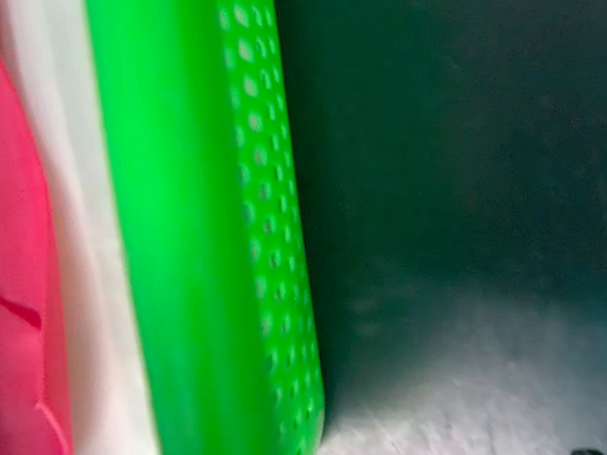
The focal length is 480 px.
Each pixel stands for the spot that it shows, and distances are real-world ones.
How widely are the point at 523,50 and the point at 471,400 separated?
101 millimetres

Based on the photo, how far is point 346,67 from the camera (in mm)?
152

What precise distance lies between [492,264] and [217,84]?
0.11m

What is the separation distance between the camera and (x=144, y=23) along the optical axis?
0.06 metres

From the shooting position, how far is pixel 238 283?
0.200 feet

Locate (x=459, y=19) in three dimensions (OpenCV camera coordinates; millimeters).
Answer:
(47, -58, 137)

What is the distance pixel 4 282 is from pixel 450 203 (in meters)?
0.12

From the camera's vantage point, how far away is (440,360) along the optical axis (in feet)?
0.49

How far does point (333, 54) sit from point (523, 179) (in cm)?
7.0

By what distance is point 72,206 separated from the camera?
0.15 meters

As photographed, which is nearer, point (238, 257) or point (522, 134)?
point (238, 257)

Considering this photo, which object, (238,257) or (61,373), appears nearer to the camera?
(238,257)

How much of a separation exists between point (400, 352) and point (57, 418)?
0.324 ft

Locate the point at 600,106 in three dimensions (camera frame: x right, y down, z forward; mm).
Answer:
(85, -33, 124)

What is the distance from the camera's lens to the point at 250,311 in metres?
0.06

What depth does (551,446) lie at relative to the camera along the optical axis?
5.41 inches

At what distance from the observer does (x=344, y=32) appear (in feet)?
0.49

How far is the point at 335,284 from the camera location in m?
0.16

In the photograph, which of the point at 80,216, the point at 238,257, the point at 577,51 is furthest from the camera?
the point at 80,216

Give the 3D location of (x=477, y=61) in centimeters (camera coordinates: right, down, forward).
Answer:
(5.3, -4.6, 13.6)

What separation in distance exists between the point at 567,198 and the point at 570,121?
21 millimetres

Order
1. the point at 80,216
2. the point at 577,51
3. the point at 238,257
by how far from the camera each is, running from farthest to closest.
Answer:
the point at 80,216
the point at 577,51
the point at 238,257
